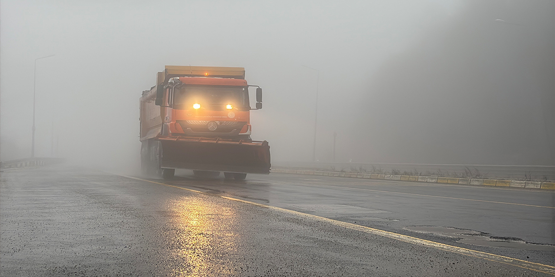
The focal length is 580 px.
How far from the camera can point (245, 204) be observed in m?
10.5

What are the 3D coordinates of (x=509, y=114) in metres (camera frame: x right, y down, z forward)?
(23.14, -2.40, 57.44)

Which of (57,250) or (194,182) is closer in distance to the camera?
(57,250)

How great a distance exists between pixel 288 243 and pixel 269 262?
1.06 m

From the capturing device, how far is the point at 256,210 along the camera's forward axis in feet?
30.6

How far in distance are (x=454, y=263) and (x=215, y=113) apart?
1468 centimetres

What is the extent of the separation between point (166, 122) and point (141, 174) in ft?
17.9

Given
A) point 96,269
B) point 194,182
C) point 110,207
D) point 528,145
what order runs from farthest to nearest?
point 528,145 → point 194,182 → point 110,207 → point 96,269

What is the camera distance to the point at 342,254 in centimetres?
552

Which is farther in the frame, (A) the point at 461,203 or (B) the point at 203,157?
(B) the point at 203,157

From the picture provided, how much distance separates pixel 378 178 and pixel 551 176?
7.38 meters

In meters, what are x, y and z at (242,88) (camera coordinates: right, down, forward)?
(-1.20, -1.72, 19.84)

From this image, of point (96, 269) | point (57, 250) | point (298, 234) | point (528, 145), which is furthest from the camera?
point (528, 145)

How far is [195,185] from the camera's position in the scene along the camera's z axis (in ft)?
53.4

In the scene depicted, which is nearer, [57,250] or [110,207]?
[57,250]

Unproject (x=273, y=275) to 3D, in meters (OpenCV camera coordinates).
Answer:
(-0.03, 1.09, 4.58)

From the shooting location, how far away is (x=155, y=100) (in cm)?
2105

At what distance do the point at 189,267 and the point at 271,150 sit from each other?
204 feet

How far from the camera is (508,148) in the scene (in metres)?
52.5

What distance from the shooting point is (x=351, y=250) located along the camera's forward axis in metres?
5.77

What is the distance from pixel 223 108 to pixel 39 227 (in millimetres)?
12364

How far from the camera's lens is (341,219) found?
8.39m

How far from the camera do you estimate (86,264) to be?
16.3 feet
